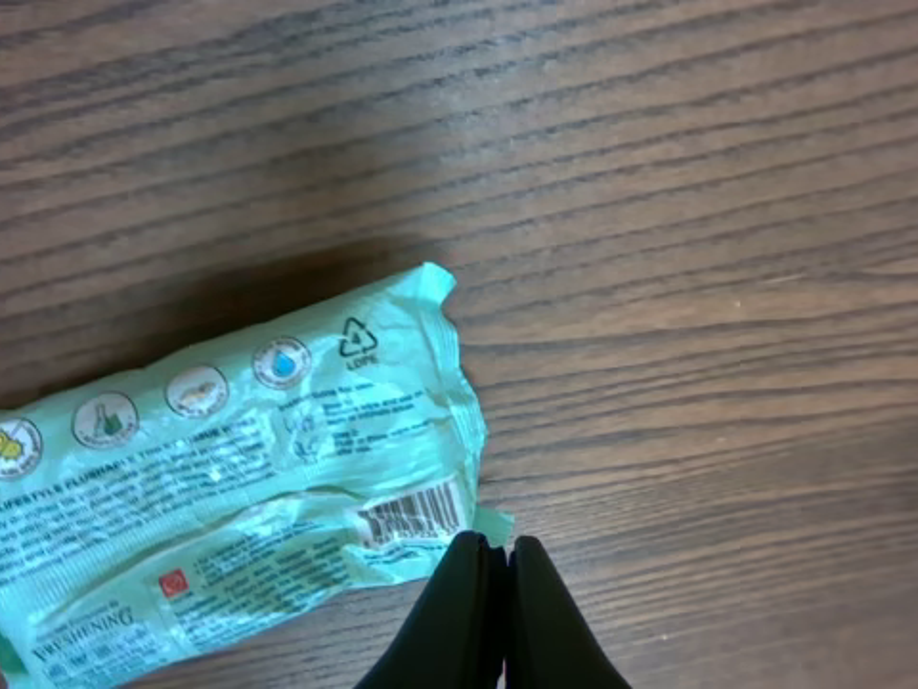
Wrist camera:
[request] Does the TCP fall short of the green packet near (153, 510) after 1.7 cm along its heading? Reply YES or NO.
[reply] YES
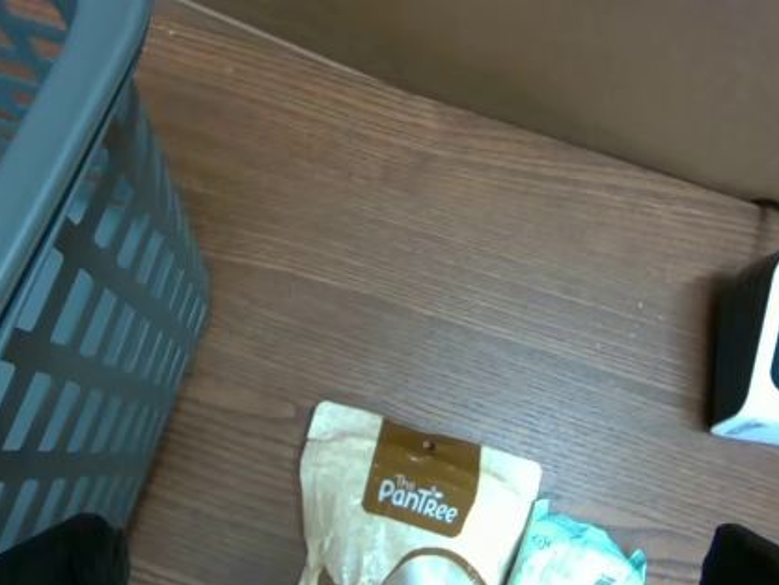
[request] Does the TCP fall short of the grey basket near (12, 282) after 10 cm along its heading? Reply YES or NO.
[reply] NO
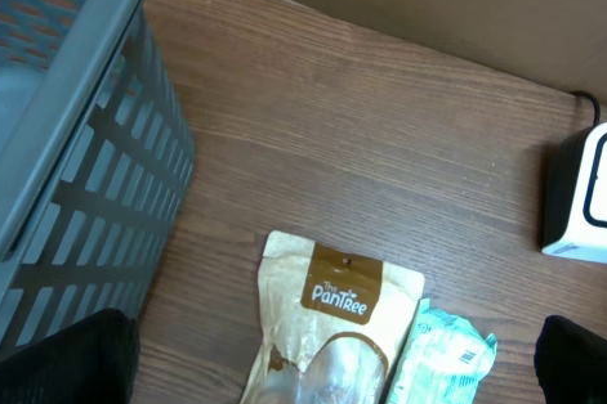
[request] Does the TCP fall short of the basket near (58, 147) after 9 cm along its heading? Reply YES or NO.
[reply] NO
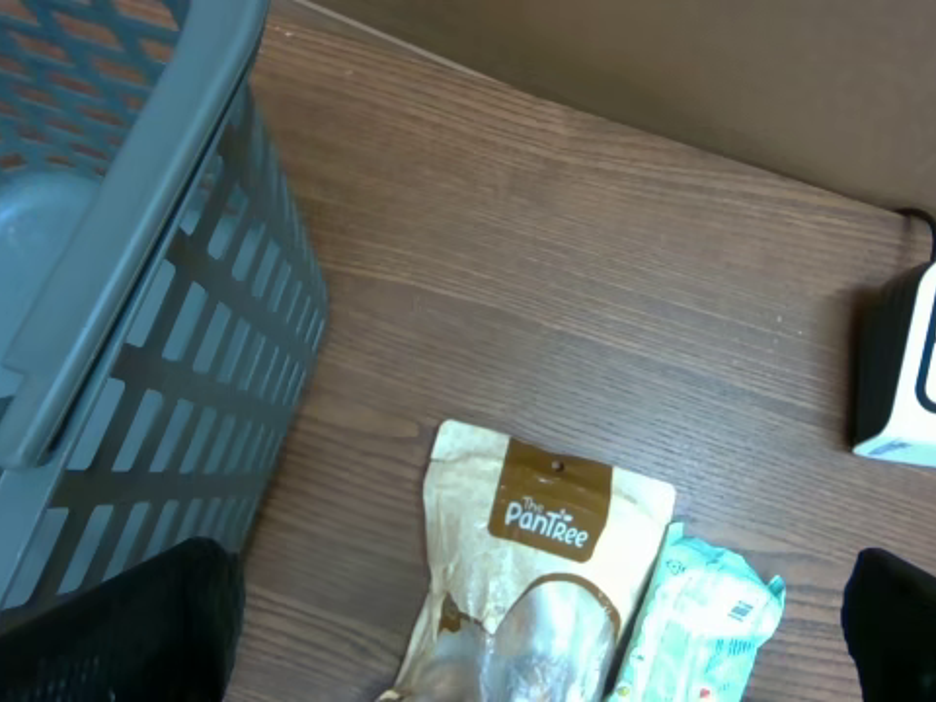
[request] Does the TCP fall short of the PanTree snack bag near (546, 519) after 10 cm along its heading? Reply YES or NO.
[reply] YES
